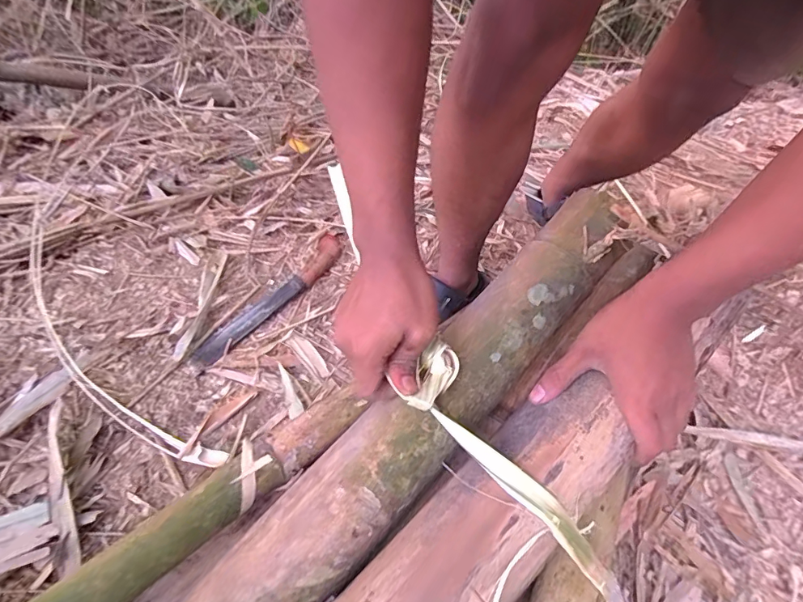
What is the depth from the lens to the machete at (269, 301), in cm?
75.8
